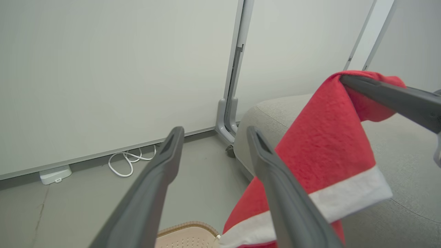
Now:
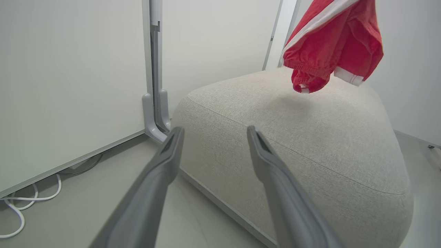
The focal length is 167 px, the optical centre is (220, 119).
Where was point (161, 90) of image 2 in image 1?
[233, 97]
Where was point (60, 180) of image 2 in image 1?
[155, 149]
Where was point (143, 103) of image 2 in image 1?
[219, 106]
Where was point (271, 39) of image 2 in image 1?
[349, 59]
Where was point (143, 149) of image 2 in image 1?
[210, 142]
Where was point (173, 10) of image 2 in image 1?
[256, 35]
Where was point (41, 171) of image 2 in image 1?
[148, 140]
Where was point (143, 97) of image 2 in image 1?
[219, 101]
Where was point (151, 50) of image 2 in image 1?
[233, 66]
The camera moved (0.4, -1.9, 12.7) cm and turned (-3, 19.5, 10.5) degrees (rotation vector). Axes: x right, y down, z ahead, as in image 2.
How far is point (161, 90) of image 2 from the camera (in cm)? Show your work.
Same point in image 1: (233, 97)
Lens distortion: small
With the camera's turn undone = (233, 97) rotated by (3, -19.5, -10.5) degrees = (170, 90)
Parallax in x = 170 - 161 = 9 px, too small to triangulate
Depth by eye ≈ 70.3 cm
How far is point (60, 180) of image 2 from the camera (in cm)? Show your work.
Same point in image 1: (155, 149)
Lens distortion: too large to triangulate
Depth by eye ≈ 53.5 cm
